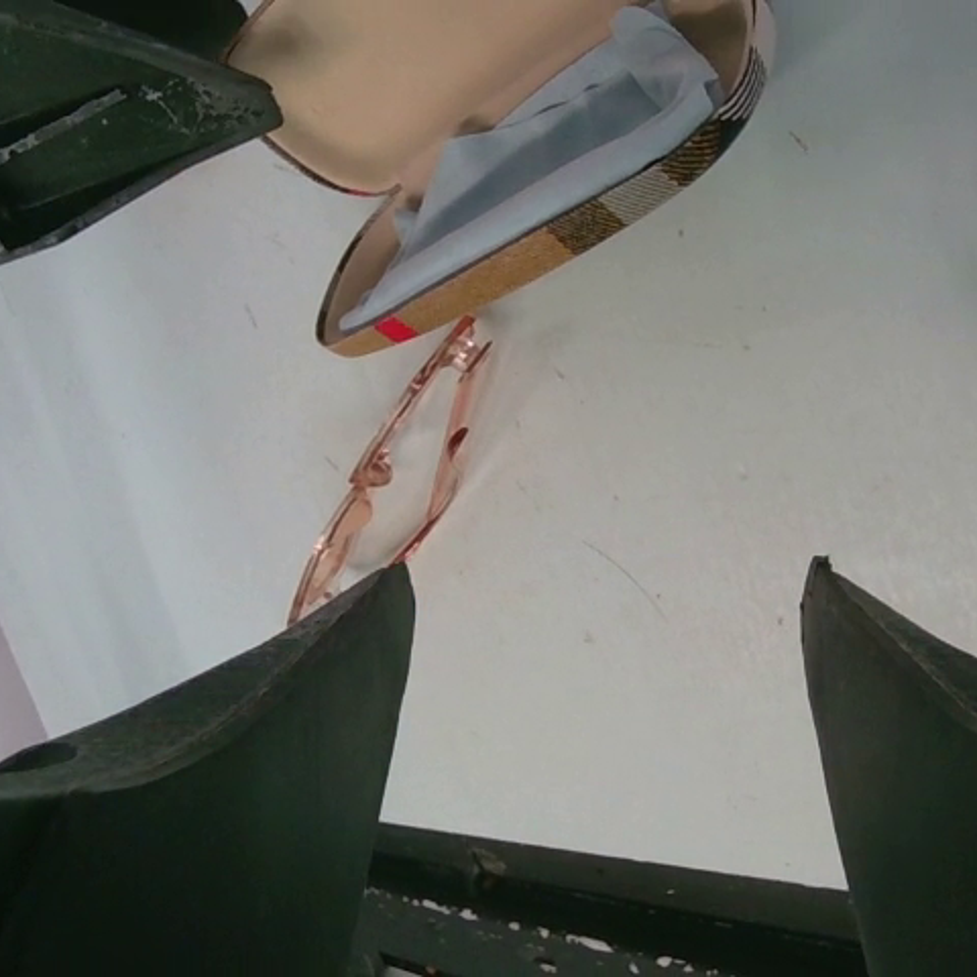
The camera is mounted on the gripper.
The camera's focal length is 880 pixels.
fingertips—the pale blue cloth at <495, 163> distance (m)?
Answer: 0.146 metres
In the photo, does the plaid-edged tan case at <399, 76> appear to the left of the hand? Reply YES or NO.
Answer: YES
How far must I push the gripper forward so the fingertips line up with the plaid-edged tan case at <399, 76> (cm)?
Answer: 16.3 centimetres
